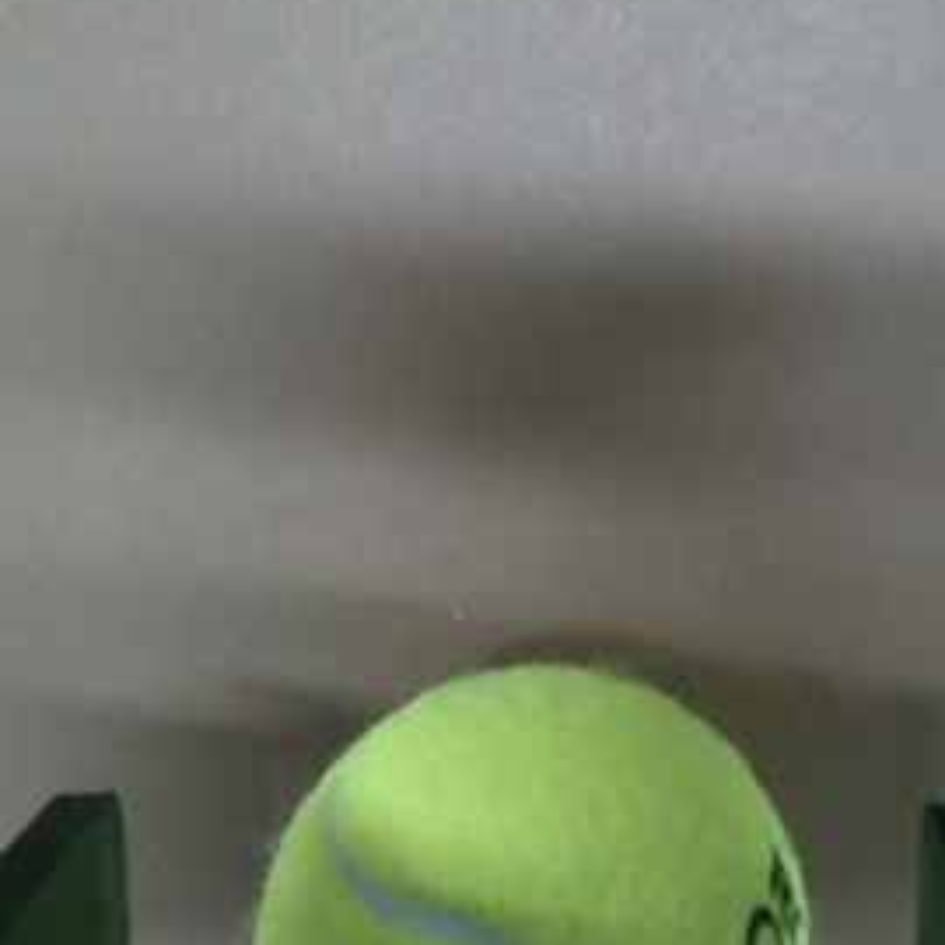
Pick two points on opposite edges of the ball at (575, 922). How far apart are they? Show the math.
True size ≈ 6.5 cm
Edge pixels: (257, 922), (810, 922)
Apparent size = 810 − 257 = 553 px
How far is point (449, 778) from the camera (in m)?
0.153
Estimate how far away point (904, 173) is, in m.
0.181
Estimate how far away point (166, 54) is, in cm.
18.2
